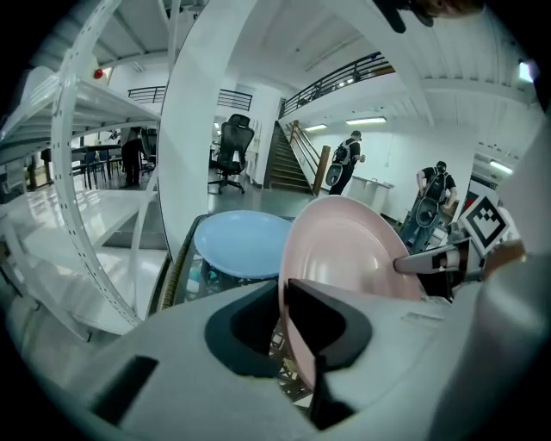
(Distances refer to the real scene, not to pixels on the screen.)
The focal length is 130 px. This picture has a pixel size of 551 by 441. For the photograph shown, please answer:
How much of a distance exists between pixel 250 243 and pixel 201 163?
0.576m

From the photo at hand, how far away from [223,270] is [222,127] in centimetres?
192.4

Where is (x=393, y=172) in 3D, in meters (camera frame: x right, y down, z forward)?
(2.770, -1.087, 2.440)

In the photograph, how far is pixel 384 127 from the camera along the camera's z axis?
2.432 metres

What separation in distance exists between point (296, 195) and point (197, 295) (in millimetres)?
2690

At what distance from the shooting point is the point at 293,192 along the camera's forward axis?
296.5 centimetres

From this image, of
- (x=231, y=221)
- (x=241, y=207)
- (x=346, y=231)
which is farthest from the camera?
(x=241, y=207)

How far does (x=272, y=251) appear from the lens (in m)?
0.297

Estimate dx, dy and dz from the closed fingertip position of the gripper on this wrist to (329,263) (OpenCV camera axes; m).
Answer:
(0.054, 0.003, 0.039)

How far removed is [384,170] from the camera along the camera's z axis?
8.681ft

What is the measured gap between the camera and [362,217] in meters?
0.174

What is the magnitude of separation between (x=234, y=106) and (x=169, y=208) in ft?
21.123

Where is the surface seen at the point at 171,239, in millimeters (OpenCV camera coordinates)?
(-602, 120, 603)

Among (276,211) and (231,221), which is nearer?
(231,221)

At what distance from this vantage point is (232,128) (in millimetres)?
1516

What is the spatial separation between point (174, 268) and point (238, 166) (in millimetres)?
1896

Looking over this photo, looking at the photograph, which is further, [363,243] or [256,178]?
[256,178]

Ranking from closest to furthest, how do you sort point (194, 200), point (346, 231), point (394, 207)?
point (346, 231) < point (194, 200) < point (394, 207)

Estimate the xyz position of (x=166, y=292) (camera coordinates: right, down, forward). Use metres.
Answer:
(-0.171, 0.114, 0.145)

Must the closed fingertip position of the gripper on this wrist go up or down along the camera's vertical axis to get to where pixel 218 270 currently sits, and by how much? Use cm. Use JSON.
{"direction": "down", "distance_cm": 4.7}

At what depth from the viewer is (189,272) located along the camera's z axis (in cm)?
19.7

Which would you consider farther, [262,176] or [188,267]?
[262,176]

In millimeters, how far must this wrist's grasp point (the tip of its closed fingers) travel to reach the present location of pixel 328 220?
90

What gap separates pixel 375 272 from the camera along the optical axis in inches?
6.21

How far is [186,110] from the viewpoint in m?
0.399

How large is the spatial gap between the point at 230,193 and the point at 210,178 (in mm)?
616

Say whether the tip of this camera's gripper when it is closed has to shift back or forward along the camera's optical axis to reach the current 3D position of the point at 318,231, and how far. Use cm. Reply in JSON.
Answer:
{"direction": "forward", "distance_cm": 4.3}
